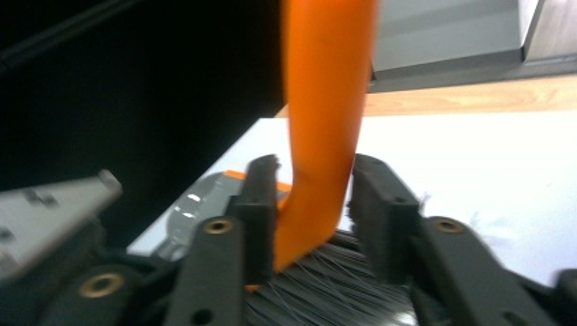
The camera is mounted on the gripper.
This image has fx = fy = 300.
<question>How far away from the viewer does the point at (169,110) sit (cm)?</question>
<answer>About 69.3 cm.</answer>
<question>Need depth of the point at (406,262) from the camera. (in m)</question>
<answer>The camera is 0.076 m from the point at (406,262).</answer>
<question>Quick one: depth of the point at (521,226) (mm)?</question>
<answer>Estimated at 228 mm.</answer>
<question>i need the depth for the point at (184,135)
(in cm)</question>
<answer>I'd say 71.8 cm.</answer>
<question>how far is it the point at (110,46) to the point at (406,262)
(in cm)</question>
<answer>I'd say 71.3 cm.</answer>
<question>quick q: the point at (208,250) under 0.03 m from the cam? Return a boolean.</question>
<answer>false</answer>
